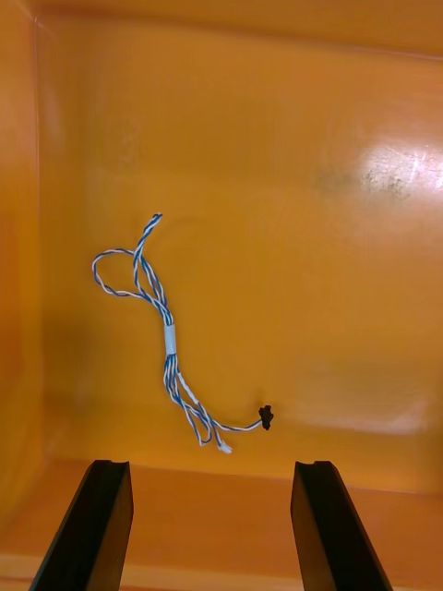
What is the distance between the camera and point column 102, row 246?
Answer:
207 millimeters or so.
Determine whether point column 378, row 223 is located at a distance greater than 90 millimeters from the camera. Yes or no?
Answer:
Yes
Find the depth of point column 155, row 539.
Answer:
Roughly 208 millimeters from the viewpoint.
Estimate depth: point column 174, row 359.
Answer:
I'd estimate 226 millimeters.
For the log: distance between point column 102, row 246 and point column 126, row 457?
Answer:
Best guess: 146 millimeters.
